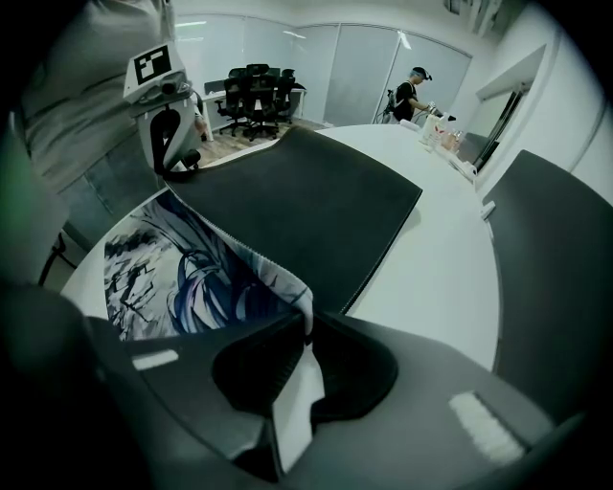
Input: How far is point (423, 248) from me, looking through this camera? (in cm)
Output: Around 17.7 centimetres.
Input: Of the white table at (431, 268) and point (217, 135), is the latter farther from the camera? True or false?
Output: true
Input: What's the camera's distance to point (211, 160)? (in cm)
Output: Roughly 156.5 centimetres.
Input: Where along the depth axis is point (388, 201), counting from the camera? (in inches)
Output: Somewhere near 8.3 inches.
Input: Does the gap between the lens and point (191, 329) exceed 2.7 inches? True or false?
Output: true
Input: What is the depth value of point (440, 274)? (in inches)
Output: I'd estimate 6.2 inches.
